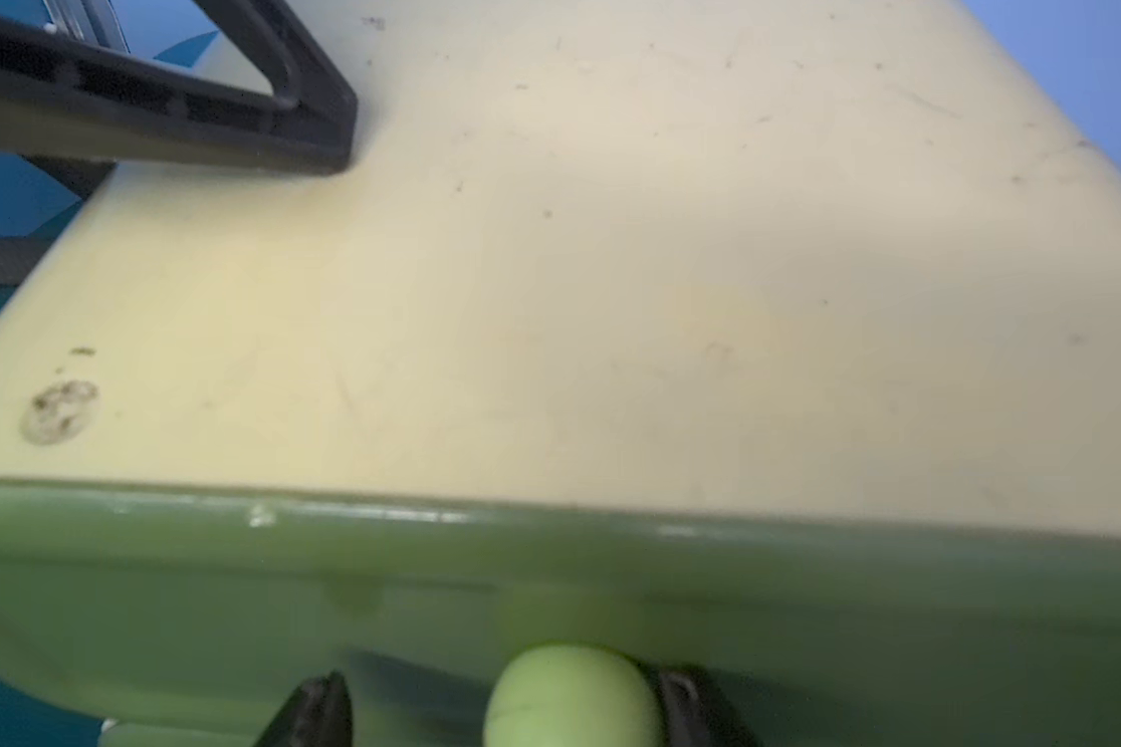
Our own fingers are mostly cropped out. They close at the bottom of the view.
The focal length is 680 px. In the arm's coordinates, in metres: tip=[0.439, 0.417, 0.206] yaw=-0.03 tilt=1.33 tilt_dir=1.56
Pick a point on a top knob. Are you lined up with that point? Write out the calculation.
Top knob: pixel (573, 745)
Going straight down, the gripper lands at: (478, 742)
Gap right in the picture ≈ 0.012 m
Gap up in the picture ≈ -0.006 m
Picture right, in the arm's axes = (cos(yaw), sin(yaw)) = (cos(-0.03), sin(-0.03)) = (1.000, -0.030)
Picture up, in the arm's axes = (-sin(yaw), cos(yaw)) = (0.030, 1.000)
Move = gap right × picture right + gap up × picture up = 0.012 × (1.000, -0.030) + (-0.006) × (0.030, 1.000) = (0.012, -0.006) m
Target = tip + move = (0.439, 0.417) + (0.012, -0.006) = (0.451, 0.411) m
Distance to move = √(0.012² + (-0.006)²) = 0.013 m
Lined up (within 0.02 m)? 0.013 < 0.02, so yes
